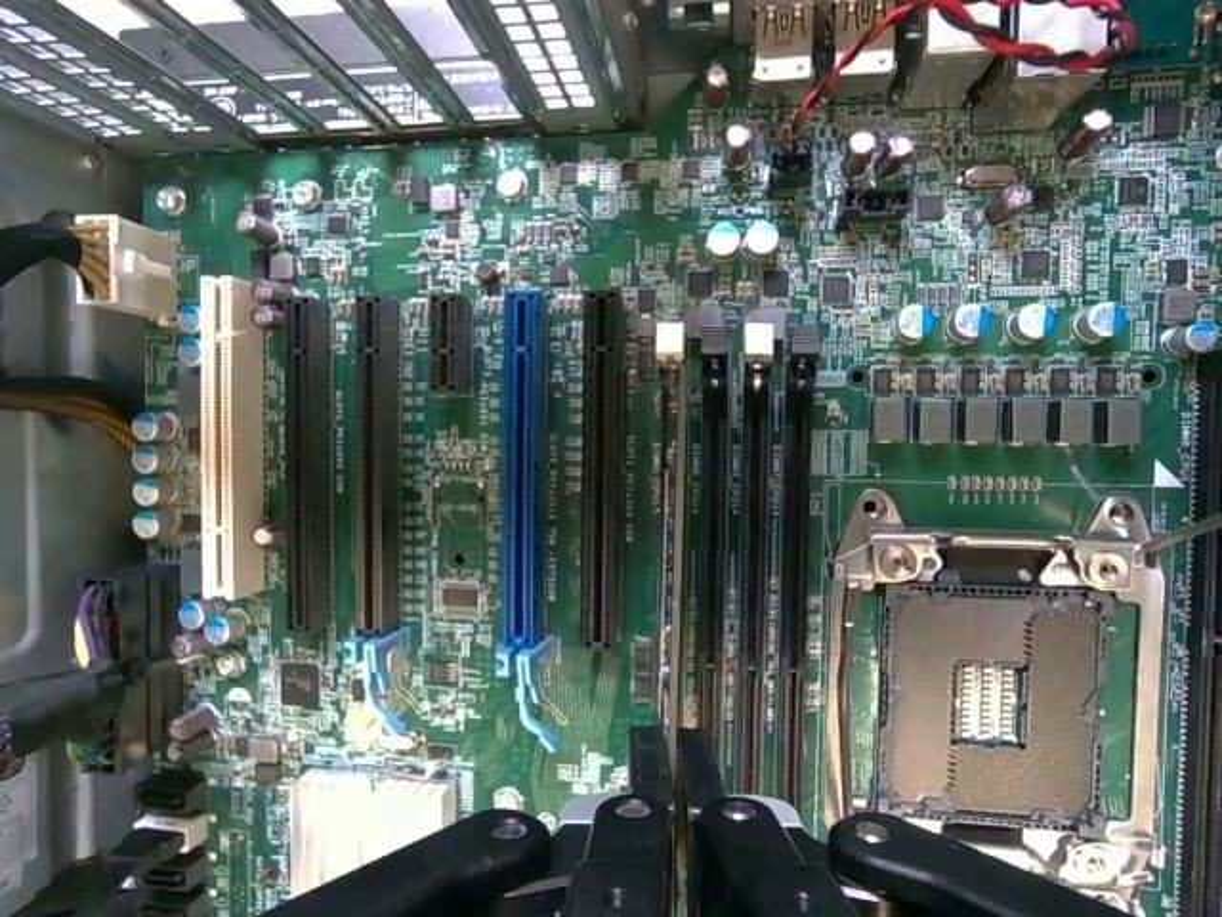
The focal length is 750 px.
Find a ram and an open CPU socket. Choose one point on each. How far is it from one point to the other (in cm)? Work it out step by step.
Ram: at (678, 553), depth ≈ 19.0 cm
Open CPU socket: at (984, 688), depth ≈ 18.2 cm
Difference in the image plane ≈ 8.1 cm
Depth difference = 19.0 - 18.2 = 0.8 cm
Distance = √(difference in the image plane² + depth difference²) = √(8.1² + 0.8²) = 8.1 cm
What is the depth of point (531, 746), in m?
0.202
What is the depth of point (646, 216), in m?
0.192
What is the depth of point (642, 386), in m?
0.194
